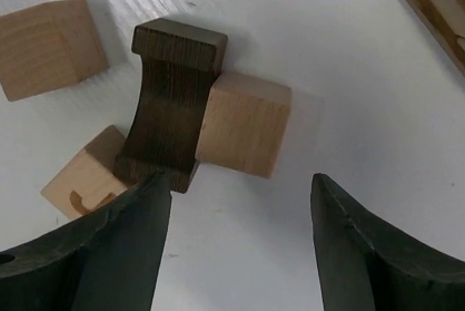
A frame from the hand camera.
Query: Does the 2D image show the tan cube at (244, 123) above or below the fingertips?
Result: above
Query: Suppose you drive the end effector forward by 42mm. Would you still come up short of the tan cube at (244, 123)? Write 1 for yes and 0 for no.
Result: 0
